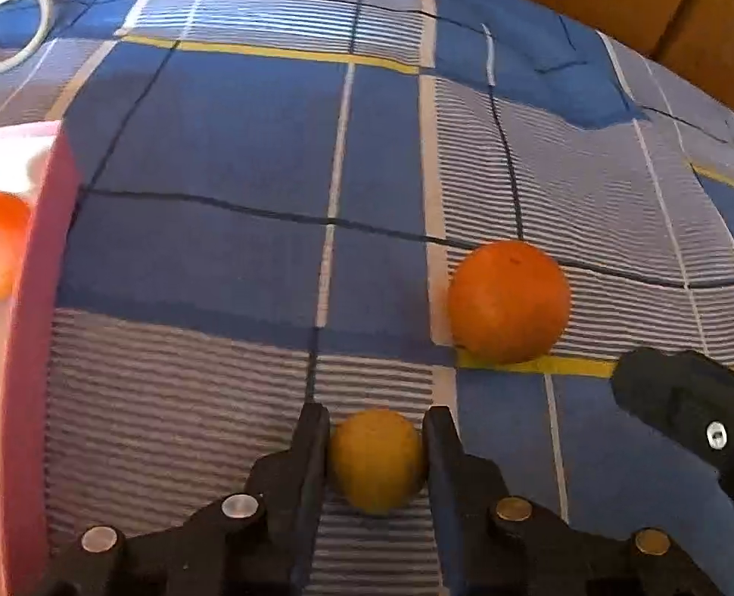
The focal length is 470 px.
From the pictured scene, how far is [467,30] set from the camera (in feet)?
0.784

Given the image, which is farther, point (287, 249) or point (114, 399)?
point (287, 249)

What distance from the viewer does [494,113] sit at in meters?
0.221

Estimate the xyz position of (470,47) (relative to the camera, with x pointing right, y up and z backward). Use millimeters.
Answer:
(59, 145, -236)

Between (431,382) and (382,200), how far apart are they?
0.075 meters

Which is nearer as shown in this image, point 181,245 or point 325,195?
point 181,245

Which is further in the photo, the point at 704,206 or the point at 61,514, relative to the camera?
the point at 704,206

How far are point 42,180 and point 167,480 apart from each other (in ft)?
0.312

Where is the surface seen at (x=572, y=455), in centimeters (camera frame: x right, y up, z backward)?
(6.7, -5.2, -13.6)

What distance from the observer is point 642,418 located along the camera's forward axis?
0.354ft

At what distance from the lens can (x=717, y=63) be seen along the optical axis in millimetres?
332

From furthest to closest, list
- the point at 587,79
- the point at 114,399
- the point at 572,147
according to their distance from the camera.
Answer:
the point at 587,79
the point at 572,147
the point at 114,399

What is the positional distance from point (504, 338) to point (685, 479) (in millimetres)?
99

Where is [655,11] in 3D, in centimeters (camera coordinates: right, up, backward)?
(26.4, 26.3, -30.5)

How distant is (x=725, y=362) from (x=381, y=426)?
0.574ft

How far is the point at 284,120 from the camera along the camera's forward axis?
19.0 centimetres

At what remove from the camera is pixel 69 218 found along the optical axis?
141 millimetres

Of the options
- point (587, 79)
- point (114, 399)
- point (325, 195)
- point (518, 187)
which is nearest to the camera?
point (114, 399)

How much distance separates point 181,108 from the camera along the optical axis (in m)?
0.183

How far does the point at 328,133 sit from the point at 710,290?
200mm

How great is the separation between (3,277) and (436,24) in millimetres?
248

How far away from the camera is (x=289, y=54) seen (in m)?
0.215

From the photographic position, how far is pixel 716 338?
175mm
